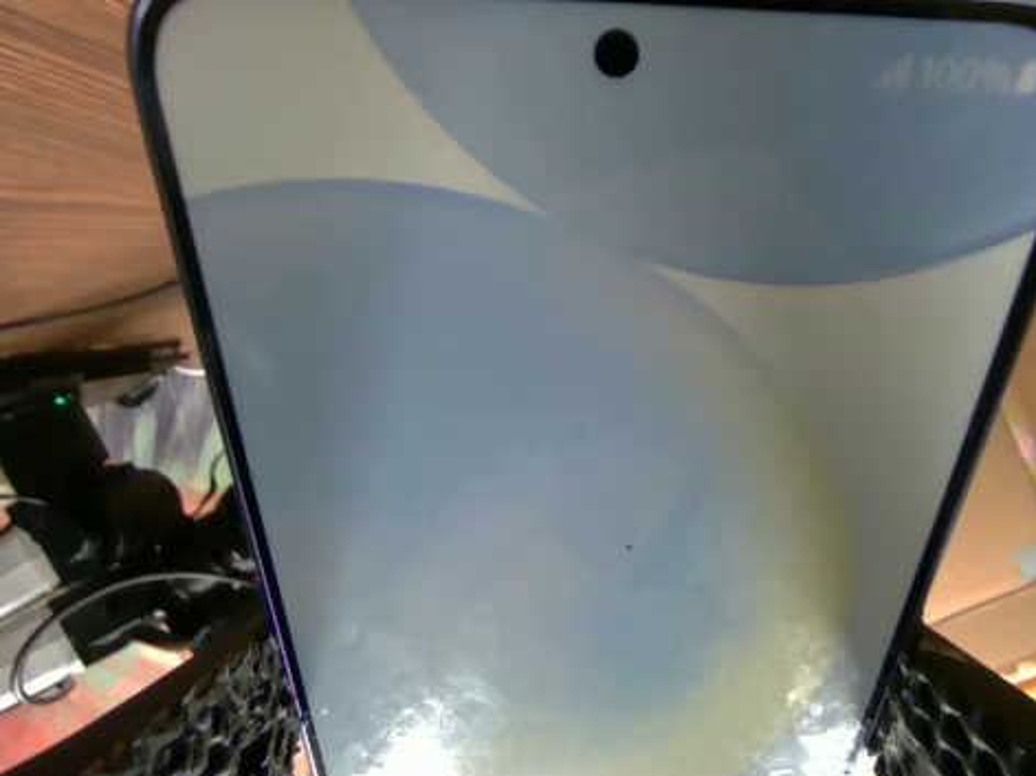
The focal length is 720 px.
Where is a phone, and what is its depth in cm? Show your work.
Pixel: (621, 440)
Edges: (216, 395), (999, 395)
Size in the image = 999 − 216 = 783 px
Physical size ≈ 7.9 cm
Distance from the camera = focal length × physical size ÷ size in the image = 720 × 7.9 ÷ 783 = 7.3 cm
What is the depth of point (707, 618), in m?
0.084
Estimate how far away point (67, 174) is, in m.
0.320
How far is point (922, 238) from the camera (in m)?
0.064
